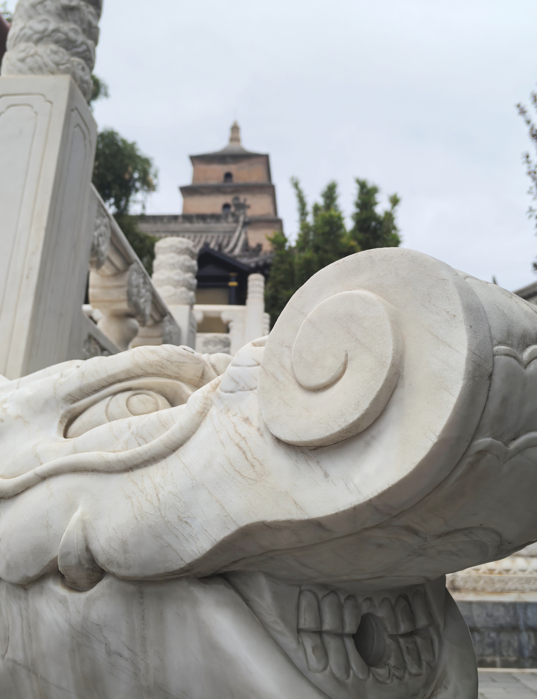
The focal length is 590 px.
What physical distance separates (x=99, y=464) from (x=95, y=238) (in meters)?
2.75

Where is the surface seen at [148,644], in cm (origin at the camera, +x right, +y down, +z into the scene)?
(-21, 52, 104)

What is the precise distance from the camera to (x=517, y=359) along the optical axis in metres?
0.82

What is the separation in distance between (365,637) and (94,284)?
3.98 meters

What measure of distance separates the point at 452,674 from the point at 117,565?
0.71 m

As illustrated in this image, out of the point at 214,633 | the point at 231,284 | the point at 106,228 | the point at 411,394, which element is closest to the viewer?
the point at 411,394

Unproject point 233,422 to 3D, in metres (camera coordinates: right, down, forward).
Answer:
(-0.06, 0.12, 1.01)

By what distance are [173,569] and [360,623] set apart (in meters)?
0.39

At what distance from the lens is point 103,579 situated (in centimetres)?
109

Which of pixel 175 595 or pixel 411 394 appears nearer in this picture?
pixel 411 394

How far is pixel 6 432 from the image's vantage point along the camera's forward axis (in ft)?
4.56

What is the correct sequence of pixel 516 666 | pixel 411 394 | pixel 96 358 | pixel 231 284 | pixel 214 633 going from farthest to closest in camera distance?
pixel 231 284 > pixel 516 666 > pixel 96 358 > pixel 214 633 > pixel 411 394

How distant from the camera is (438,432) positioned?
0.78m

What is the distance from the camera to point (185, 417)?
3.51 ft

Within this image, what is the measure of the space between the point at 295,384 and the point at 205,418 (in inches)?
8.2

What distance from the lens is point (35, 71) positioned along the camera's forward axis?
3.04m

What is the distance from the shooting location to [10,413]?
4.67 ft

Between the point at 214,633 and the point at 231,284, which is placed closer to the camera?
the point at 214,633

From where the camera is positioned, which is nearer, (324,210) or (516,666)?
(516,666)

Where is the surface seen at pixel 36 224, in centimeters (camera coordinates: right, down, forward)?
(-108, -58, 277)

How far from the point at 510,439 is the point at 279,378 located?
35 cm

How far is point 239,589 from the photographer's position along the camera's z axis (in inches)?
41.7

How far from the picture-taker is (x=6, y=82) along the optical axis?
3008 mm
